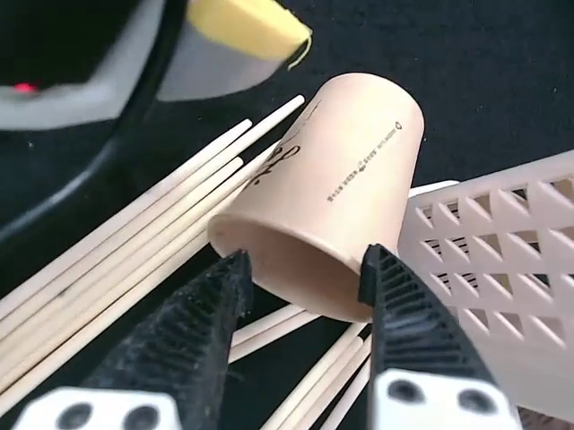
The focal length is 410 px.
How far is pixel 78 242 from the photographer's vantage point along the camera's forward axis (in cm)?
16.7

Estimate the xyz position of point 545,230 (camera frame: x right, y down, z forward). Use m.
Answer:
(0.096, 0.008, 0.149)

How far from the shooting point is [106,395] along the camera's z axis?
0.254ft

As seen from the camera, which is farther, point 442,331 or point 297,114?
point 297,114

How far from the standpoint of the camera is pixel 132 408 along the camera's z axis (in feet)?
0.246

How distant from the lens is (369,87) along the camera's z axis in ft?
0.582

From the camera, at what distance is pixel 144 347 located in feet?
0.303

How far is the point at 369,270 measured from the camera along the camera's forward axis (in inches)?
4.72

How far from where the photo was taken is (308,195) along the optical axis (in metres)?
0.141

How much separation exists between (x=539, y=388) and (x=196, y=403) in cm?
14.5

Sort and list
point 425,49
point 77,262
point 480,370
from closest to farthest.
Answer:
point 480,370 < point 77,262 < point 425,49

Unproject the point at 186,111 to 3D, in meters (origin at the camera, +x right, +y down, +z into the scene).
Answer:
(-0.046, -0.046, 0.193)

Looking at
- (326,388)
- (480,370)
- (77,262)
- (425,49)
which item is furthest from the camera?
(425,49)

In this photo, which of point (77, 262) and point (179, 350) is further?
point (77, 262)

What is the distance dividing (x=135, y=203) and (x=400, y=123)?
0.381 feet

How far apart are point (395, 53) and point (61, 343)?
0.771 ft

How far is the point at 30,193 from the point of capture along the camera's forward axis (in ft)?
0.535

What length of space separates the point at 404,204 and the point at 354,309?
4.9cm

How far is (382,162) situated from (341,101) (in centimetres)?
3.4

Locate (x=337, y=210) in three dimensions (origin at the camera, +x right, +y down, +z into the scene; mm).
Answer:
(19, 1, 140)

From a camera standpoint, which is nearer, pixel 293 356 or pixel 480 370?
pixel 480 370

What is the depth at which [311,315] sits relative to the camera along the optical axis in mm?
202

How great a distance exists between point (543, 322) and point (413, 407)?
110 mm
